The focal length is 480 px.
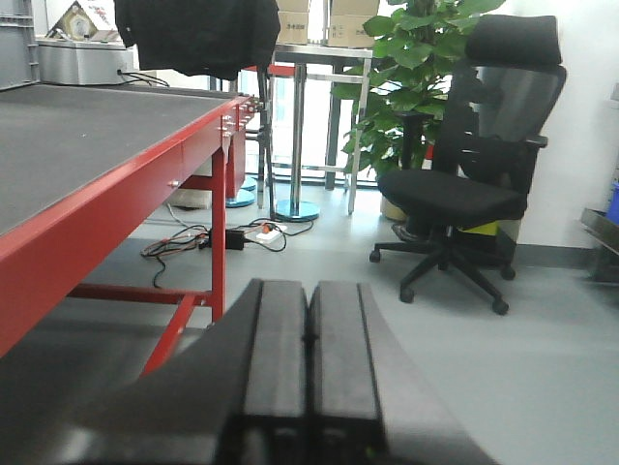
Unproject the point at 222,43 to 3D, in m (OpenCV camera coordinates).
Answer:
(-0.262, -0.563, 1.629)

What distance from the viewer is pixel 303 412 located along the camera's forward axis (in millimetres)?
75

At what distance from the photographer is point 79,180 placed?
0.685 m

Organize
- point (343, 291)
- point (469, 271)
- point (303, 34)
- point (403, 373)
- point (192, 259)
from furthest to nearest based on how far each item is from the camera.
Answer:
point (303, 34) > point (192, 259) > point (469, 271) > point (343, 291) > point (403, 373)

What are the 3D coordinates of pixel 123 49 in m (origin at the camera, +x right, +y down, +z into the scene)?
(-0.683, -0.612, 1.851)

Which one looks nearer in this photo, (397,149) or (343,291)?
(343,291)

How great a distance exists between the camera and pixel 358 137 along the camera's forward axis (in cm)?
261.7

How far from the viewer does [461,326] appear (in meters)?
1.767

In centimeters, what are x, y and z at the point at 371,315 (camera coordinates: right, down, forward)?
(1.6, 2.3, 10.3)

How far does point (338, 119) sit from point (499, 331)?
1.861 meters

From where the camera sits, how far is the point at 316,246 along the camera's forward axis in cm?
239.8

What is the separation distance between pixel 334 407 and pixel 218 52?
169.4cm

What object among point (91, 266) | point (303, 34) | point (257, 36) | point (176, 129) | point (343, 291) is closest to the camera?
point (343, 291)

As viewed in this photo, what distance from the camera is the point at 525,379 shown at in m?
1.503

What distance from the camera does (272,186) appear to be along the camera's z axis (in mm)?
2475

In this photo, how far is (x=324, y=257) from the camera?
227.5 cm

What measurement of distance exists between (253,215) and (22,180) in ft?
6.891

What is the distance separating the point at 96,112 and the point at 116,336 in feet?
2.540

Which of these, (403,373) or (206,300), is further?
(206,300)

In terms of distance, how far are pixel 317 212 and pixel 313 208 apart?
6.1 centimetres

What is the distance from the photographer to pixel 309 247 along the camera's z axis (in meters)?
2.381

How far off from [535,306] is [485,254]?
12.87 inches

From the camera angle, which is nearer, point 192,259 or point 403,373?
point 403,373
